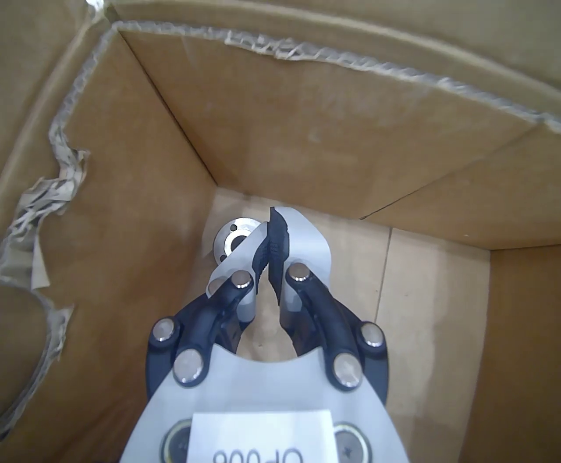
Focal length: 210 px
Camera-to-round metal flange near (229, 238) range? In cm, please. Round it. 20
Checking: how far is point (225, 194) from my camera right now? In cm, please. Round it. 21
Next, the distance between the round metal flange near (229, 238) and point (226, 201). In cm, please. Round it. 4
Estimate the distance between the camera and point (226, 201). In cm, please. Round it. 21
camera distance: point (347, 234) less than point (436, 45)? no
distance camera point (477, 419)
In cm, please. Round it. 17
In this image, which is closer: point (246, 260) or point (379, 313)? point (246, 260)
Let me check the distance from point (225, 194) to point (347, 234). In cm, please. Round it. 13
